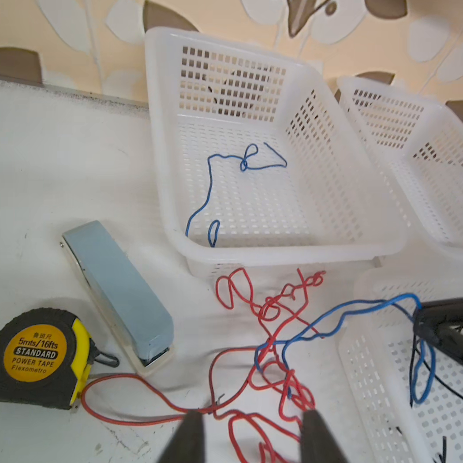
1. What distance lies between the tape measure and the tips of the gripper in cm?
21.2
